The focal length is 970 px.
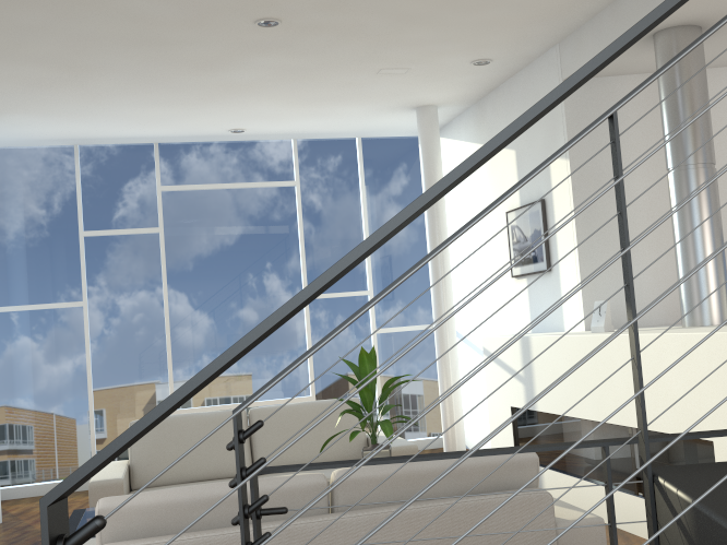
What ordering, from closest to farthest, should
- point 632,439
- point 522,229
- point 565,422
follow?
1. point 632,439
2. point 565,422
3. point 522,229

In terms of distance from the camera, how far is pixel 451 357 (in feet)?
20.9

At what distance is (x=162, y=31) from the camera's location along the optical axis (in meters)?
4.54

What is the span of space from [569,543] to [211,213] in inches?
190

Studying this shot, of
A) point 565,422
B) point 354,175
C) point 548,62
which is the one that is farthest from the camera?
point 354,175

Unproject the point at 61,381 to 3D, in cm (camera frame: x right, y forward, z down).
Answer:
(-209, 687, 75)

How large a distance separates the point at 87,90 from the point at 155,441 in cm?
199

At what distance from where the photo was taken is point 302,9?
4.35m

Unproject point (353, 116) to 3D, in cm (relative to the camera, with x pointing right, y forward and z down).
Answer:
(-7, 664, -107)

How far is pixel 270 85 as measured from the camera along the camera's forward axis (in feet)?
18.6

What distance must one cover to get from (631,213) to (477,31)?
1.27 m

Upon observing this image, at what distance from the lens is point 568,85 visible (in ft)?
2.92

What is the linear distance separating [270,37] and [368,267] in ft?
9.46

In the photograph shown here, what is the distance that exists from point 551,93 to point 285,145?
6519mm

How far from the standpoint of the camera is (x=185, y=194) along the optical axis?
7.13 m

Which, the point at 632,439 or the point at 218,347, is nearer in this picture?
the point at 632,439

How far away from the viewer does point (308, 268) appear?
7.29 meters

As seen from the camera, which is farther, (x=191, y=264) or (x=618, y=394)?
(x=191, y=264)

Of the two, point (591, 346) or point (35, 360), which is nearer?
point (591, 346)

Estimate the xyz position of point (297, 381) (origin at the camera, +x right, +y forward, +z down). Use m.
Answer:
(-0.48, 7.21, 0.81)

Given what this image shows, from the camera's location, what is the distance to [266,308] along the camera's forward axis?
23.6ft

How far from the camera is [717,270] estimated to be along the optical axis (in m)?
4.21

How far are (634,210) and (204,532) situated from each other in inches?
128
